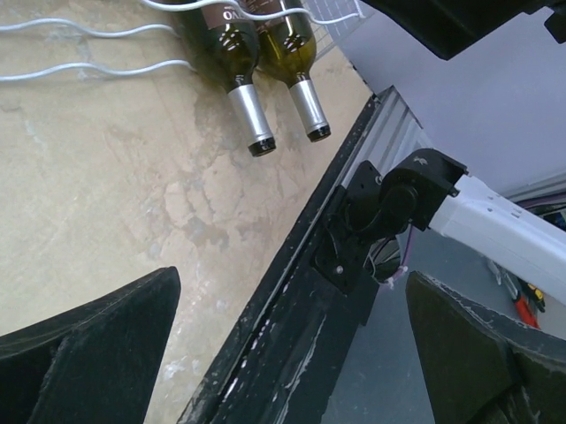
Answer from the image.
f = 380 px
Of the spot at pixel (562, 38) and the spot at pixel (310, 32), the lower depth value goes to the spot at pixel (562, 38).
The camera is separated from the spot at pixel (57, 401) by 8.0 centimetres.
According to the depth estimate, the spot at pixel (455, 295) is 10.7 centimetres from the camera.
